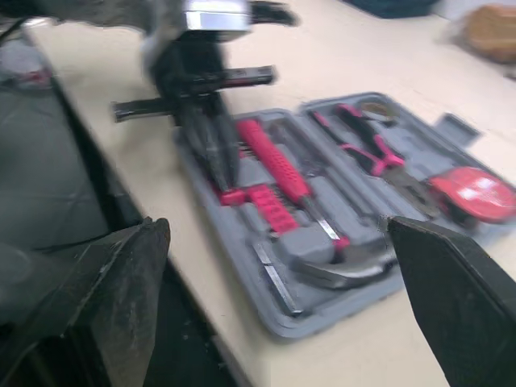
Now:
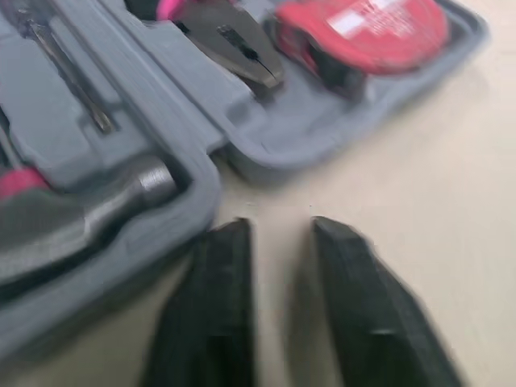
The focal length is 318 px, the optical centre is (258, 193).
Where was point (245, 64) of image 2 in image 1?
[419, 205]
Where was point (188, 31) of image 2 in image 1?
[392, 184]
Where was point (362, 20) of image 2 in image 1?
[474, 193]
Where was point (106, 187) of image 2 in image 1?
[378, 251]
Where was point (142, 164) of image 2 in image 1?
[390, 243]
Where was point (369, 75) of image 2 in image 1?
[479, 220]
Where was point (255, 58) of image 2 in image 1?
[424, 203]
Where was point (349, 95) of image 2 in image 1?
[467, 228]
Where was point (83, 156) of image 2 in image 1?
[362, 235]
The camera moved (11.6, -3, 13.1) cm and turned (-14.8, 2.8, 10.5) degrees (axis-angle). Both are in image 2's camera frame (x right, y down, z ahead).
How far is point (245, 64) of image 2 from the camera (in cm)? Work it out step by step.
Same point in image 1: (419, 205)
Lens distortion: small
With the camera's turn undone = (419, 205) rotated by (14.8, -2.8, -10.5) degrees = (397, 94)
Shift in x = 397 - 245 = 152 px
Pixels from centre = 397 - 258 = 139 px
Depth = (focal length × move right - pixels from centre × move ahead) / shift = (318 × 11.6 - 139 × 13.1) / 152 = (3688.8 - 1820.9) / 152 = 1867.9 / 152 = 12.3 cm
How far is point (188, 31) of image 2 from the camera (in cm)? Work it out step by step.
Same point in image 1: (392, 184)
Lens distortion: small
With the camera's turn undone = (392, 184) rotated by (14.8, -2.8, -10.5) degrees = (369, 77)
Shift in x = 369 - 188 = 181 px
Pixels from centre = 369 - 258 = 111 px
Depth = (focal length × move right - pixels from centre × move ahead) / shift = (318 × 11.6 - 111 × 13.1) / 181 = (3688.8 - 1454.1) / 181 = 2234.7 / 181 = 12.3 cm
